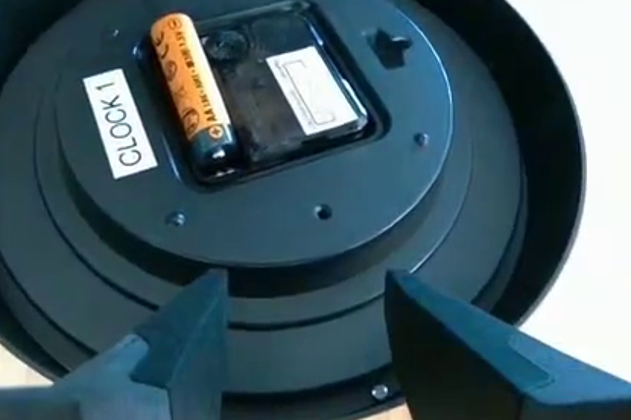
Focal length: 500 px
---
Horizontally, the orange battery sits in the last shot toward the left.
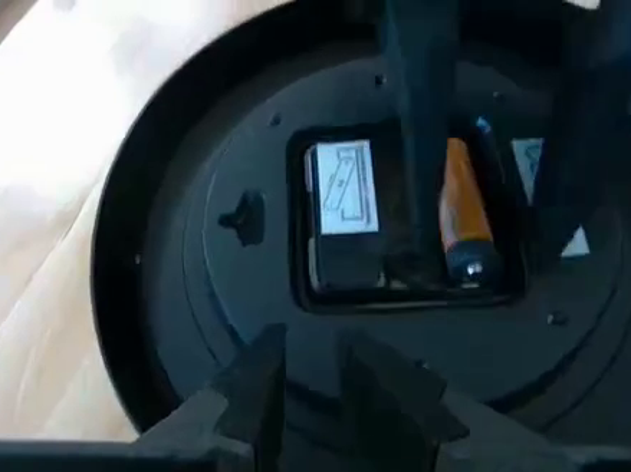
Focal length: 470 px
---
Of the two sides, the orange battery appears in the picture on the right.
